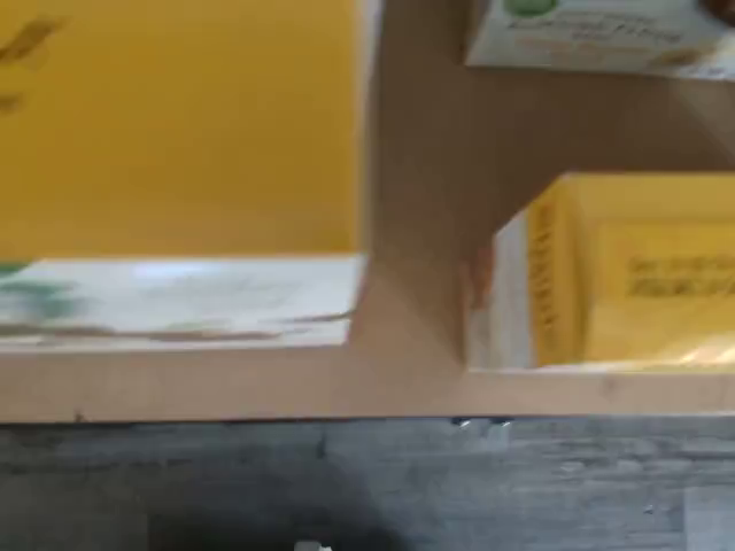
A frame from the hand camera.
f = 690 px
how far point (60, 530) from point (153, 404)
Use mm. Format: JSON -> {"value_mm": 811}
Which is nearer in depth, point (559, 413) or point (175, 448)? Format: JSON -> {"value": "point (559, 413)"}
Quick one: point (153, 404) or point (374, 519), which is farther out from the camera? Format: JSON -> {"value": "point (374, 519)"}
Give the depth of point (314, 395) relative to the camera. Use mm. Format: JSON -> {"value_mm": 282}
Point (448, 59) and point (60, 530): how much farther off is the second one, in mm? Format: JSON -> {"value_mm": 651}
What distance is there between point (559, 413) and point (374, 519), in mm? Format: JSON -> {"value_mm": 747}
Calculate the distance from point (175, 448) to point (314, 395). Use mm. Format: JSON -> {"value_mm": 765}
